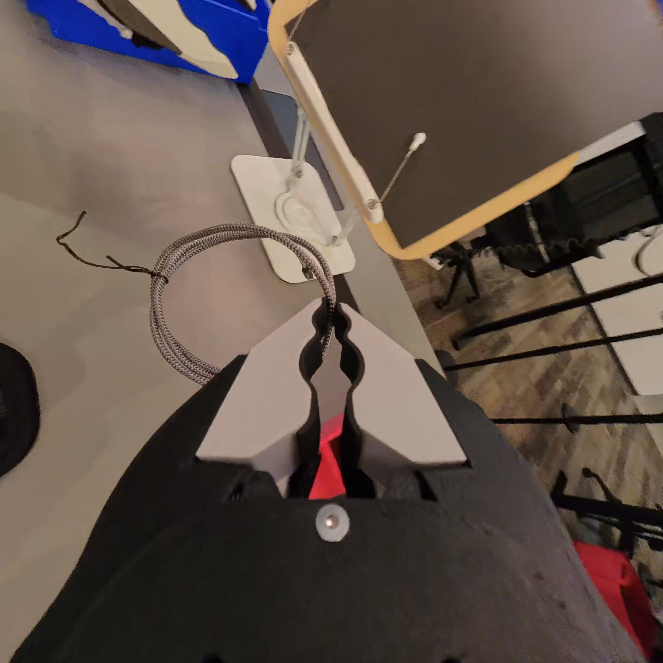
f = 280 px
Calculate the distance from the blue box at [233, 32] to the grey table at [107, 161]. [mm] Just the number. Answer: 276
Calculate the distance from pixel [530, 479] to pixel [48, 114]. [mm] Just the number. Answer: 535
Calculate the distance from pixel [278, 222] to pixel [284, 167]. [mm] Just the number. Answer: 120
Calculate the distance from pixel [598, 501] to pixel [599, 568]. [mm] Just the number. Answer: 374
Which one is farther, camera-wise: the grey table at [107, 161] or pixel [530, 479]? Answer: grey table at [107, 161]
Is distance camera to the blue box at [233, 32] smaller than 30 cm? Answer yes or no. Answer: No
